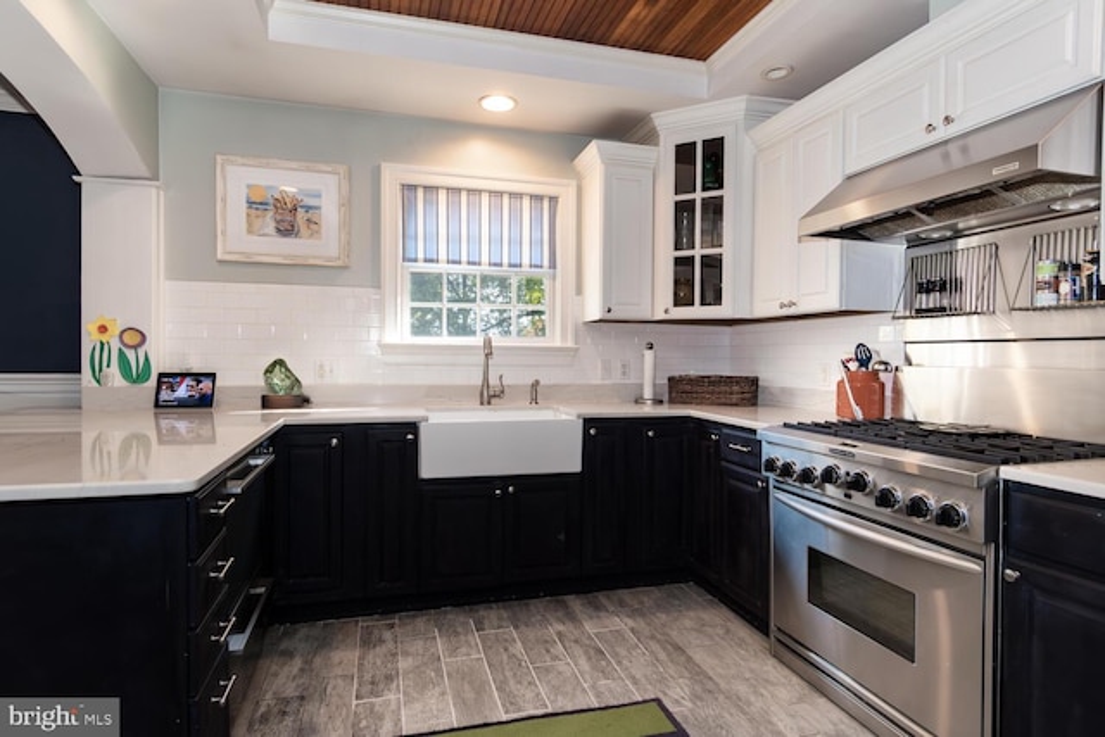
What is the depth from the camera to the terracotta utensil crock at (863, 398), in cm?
271.9
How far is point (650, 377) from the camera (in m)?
3.734
